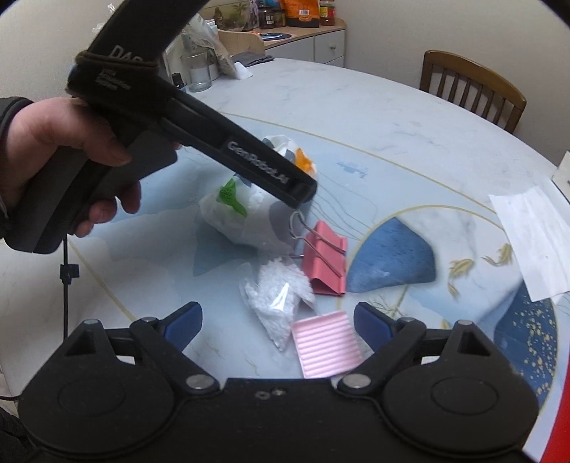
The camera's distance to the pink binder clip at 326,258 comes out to nineteen centimetres.
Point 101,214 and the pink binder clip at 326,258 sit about sixteen centimetres from each other.
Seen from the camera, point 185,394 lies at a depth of five centimetres.
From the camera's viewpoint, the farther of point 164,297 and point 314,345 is point 164,297.
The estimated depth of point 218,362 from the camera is seventeen centimetres.
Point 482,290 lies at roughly eighteen centimetres from the camera.
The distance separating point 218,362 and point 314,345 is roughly seven centimetres.
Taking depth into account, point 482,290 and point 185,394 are twenty-four centimetres apart.
